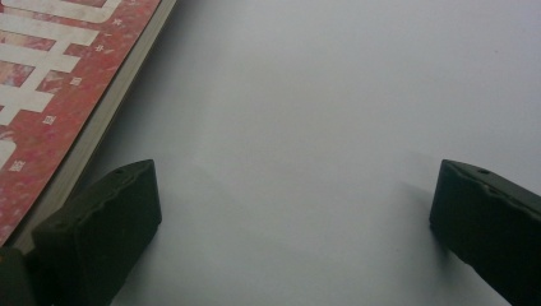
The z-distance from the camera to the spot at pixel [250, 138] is 11.0cm.
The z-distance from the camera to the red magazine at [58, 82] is 8.3cm.
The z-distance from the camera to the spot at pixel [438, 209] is 8.0cm.
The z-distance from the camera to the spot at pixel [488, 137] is 11.1cm.
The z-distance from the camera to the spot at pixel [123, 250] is 6.6cm.
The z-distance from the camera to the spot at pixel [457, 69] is 12.6cm.
